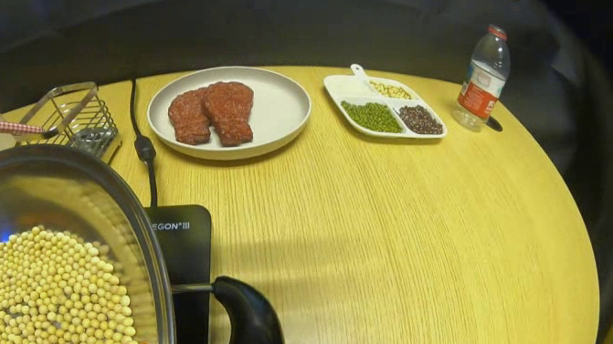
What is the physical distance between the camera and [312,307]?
0.671ft

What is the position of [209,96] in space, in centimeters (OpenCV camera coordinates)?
(-11.0, -10.9, 33.8)

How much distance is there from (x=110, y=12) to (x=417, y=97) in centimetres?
48.3

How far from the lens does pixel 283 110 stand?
374 mm

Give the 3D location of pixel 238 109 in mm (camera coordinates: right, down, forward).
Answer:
(-77, -88, 345)

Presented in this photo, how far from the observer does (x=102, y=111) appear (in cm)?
26.3

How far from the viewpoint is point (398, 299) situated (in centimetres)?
21.9

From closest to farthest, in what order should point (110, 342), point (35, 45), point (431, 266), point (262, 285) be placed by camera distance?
point (110, 342), point (262, 285), point (431, 266), point (35, 45)

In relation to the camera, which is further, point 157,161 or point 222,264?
point 157,161

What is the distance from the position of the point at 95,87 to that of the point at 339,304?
327 millimetres

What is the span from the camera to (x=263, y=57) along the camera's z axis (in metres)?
0.47

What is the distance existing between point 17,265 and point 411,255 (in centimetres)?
32.8

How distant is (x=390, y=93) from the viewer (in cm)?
43.9

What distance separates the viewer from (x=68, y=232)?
14.5 cm

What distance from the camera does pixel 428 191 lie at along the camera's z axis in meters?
0.32

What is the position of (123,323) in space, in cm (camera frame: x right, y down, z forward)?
(-9.5, 9.4, 11.6)

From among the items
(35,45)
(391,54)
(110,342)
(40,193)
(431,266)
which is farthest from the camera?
(391,54)

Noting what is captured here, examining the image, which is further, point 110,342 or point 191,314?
point 191,314

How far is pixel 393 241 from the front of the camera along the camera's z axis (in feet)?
0.85

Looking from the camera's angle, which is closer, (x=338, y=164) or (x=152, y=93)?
(x=338, y=164)

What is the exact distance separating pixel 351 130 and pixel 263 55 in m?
0.22

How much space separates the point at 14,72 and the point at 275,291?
1.906ft

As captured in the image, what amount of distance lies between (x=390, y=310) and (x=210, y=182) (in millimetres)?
217
